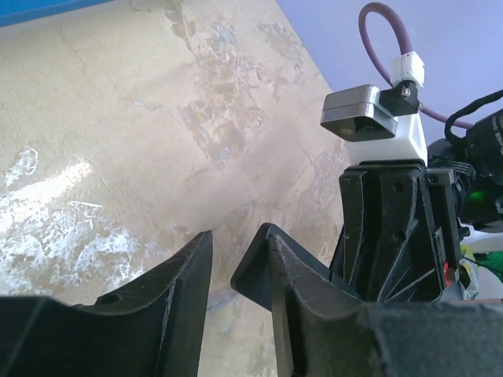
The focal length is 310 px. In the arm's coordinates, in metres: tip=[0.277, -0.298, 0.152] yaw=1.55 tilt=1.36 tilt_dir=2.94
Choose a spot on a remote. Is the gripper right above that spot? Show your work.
Remote: at (250, 275)
Spot straight below the gripper: (128, 280)
Error right in the picture ~ 0.009 m
Error up in the picture ~ -0.015 m
Picture right, in the arm's axes = (cos(yaw), sin(yaw)) = (cos(1.55), sin(1.55)) = (0.021, 1.000)
Picture up, in the arm's axes = (-sin(yaw), cos(yaw)) = (-1.000, 0.021)
Move = error right * picture right + error up * picture up = 0.009 * (0.021, 1.000) + (-0.015) * (-1.000, 0.021) = (0.015, 0.009) m
New position = tip + move = (0.277, -0.298) + (0.015, 0.009) = (0.292, -0.289) m
Length of the move = sqrt(0.015**2 + 0.009**2) = 0.017 m
Lined up (within 0.02 m)? 0.017 < 0.02, so yes
